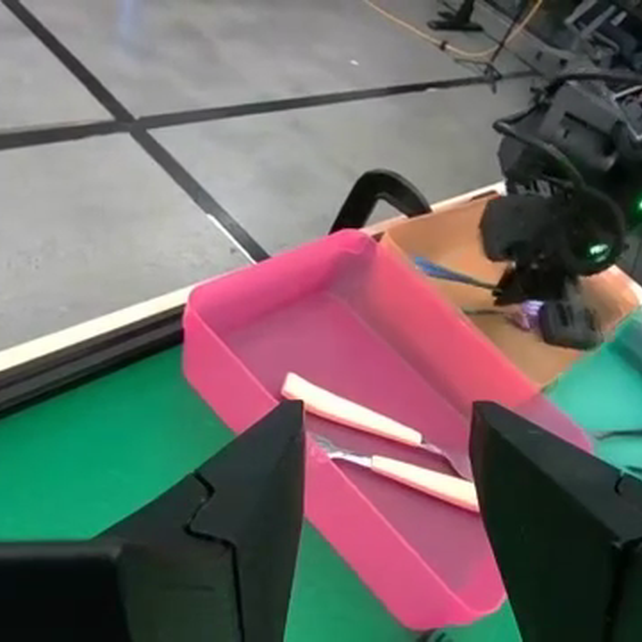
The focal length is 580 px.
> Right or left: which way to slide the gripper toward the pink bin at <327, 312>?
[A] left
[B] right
[A] left
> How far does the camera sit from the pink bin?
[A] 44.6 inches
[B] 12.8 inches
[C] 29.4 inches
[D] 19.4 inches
[D] 19.4 inches
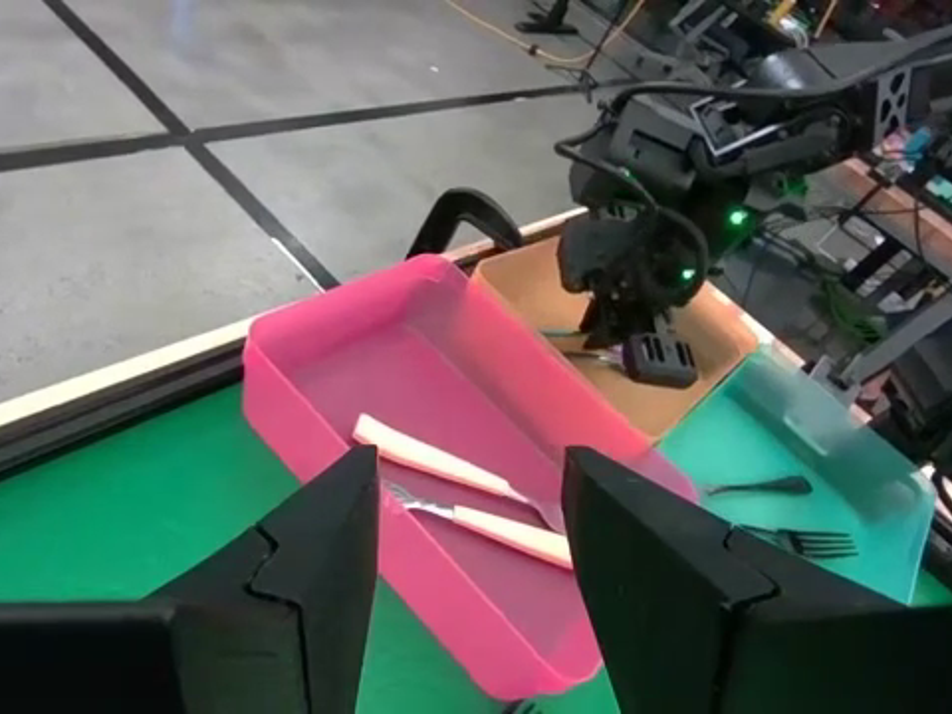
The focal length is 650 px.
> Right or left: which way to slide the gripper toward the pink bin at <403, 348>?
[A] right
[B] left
[B] left
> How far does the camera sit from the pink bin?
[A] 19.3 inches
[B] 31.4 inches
[A] 19.3 inches
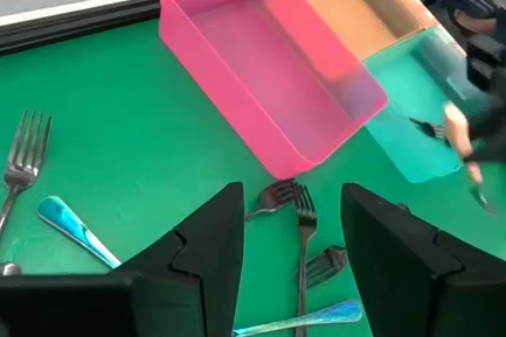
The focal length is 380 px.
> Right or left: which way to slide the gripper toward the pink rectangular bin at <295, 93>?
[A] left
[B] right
[B] right
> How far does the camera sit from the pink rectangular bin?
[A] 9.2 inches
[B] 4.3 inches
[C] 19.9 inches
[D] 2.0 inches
[C] 19.9 inches
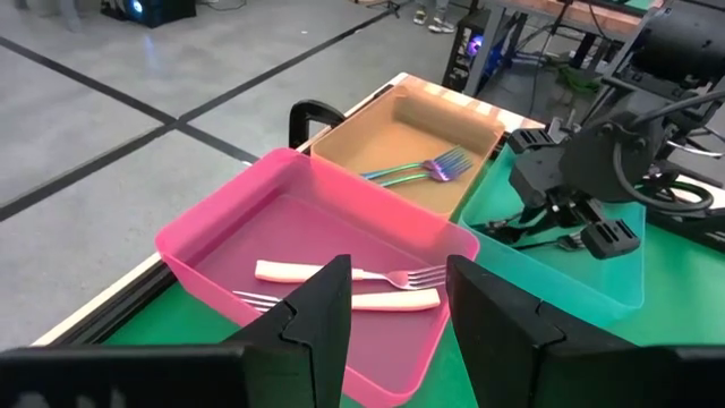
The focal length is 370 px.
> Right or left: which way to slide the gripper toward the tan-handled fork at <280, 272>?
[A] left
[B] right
[A] left
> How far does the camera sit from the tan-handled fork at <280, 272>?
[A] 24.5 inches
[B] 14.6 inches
[B] 14.6 inches
